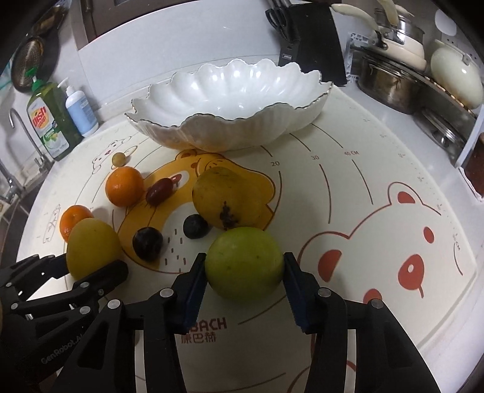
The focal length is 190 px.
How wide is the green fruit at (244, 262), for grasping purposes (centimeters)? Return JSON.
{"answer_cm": 4.3}
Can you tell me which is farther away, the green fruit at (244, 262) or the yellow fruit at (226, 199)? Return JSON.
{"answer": "yellow fruit"}
